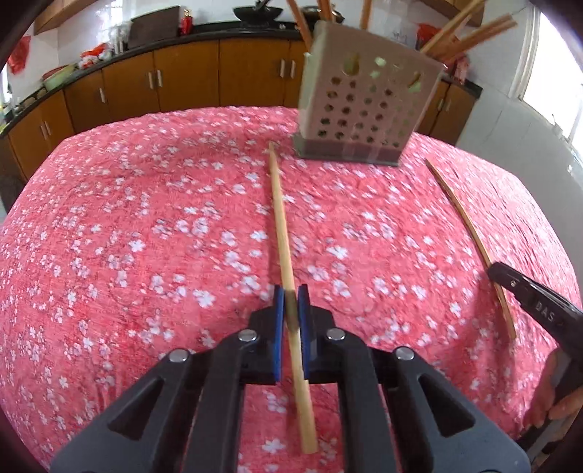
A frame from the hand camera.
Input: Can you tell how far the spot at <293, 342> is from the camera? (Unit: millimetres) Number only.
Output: 112
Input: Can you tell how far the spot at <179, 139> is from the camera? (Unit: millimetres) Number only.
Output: 235
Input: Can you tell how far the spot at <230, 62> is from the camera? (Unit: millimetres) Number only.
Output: 930
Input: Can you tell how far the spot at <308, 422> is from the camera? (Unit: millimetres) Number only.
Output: 86
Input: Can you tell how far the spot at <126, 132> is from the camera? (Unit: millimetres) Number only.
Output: 247
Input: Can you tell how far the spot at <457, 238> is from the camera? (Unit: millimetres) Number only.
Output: 188
